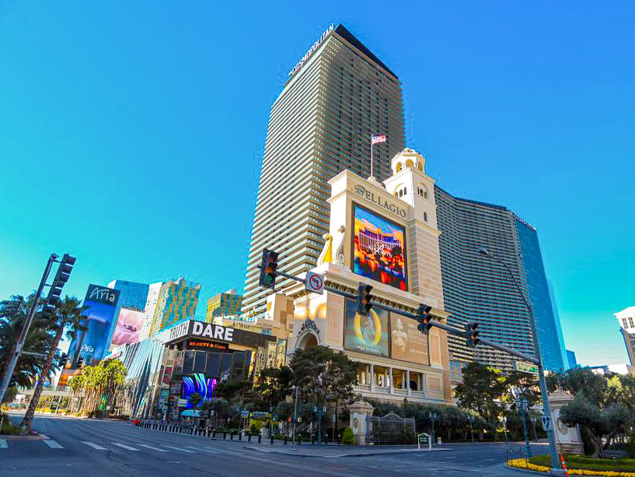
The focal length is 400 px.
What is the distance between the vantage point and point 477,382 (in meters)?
57.3

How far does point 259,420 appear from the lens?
60.8 m

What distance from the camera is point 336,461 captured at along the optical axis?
23.5 meters

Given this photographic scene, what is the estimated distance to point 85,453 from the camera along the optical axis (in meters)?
19.8

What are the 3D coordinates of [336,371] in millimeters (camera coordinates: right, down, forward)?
(2146, 14427, 43142)

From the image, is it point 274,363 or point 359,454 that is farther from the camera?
point 274,363

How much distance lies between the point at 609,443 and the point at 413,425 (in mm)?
21602

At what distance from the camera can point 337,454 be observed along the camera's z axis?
27793 millimetres

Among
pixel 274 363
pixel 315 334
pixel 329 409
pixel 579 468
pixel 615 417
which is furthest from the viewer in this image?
pixel 274 363

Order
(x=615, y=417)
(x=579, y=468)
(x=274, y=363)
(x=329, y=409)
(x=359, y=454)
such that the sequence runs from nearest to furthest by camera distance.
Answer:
(x=579, y=468)
(x=615, y=417)
(x=359, y=454)
(x=329, y=409)
(x=274, y=363)

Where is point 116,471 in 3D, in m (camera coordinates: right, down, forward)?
(-6.99, 8.13, 14.05)

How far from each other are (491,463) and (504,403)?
3971 cm

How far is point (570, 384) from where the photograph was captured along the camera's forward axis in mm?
44987

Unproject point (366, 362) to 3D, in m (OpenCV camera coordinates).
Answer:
(6.78, 17.02, 54.65)

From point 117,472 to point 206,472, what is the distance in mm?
3006

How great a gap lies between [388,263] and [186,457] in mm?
49418

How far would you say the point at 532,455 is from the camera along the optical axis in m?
29.1

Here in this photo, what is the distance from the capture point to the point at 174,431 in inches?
2085

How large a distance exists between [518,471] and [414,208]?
59192mm

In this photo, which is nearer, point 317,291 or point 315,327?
point 317,291

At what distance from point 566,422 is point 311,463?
15288 millimetres

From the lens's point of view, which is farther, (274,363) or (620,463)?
(274,363)

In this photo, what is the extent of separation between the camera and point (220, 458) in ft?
68.1
